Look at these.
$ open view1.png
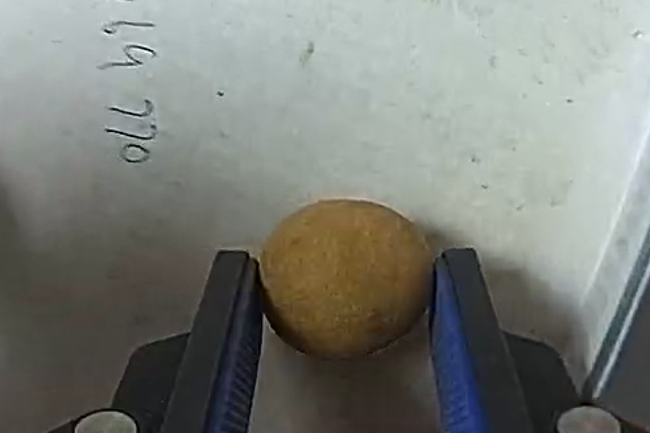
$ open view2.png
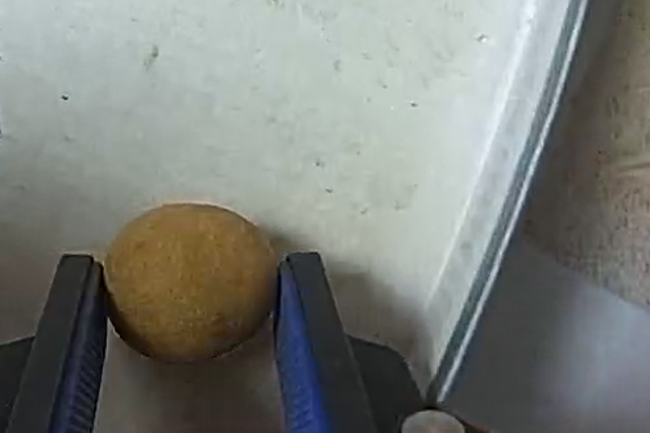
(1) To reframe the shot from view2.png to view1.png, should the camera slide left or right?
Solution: left
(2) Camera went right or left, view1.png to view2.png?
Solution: right
